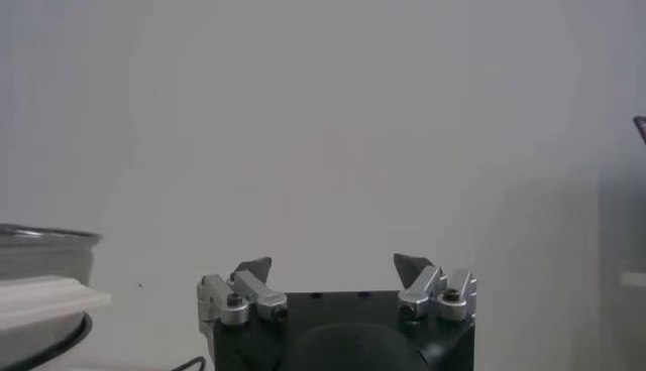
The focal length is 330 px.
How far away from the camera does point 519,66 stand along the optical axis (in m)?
0.59

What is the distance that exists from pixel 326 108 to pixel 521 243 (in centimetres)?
40.6

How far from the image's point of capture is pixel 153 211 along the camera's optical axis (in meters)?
0.57

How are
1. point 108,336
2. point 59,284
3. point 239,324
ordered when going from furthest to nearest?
point 108,336, point 59,284, point 239,324

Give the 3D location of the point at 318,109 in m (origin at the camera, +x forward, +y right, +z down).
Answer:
(0.588, -0.012, -0.145)

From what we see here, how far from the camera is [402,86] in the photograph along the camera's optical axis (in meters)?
0.59

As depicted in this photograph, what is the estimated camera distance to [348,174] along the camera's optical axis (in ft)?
1.88

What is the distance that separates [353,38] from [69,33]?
0.53 m

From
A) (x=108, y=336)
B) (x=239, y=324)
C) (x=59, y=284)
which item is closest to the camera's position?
(x=239, y=324)

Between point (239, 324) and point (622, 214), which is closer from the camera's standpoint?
point (239, 324)

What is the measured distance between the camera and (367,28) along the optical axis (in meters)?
0.61

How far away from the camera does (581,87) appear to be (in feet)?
1.94

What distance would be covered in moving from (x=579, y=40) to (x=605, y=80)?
0.09 meters

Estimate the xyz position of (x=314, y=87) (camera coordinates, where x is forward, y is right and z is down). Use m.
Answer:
(0.593, -0.019, -0.186)

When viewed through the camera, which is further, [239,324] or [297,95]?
[297,95]

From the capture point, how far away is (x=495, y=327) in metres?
0.54

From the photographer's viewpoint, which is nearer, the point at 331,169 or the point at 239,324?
the point at 239,324

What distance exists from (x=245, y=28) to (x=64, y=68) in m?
0.34

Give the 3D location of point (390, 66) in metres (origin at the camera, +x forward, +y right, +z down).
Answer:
(0.596, 0.117, -0.225)

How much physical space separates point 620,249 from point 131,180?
0.85 metres

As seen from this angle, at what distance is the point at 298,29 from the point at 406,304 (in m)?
0.58

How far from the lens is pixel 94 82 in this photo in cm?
59.7

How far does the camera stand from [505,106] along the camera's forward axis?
0.59 m
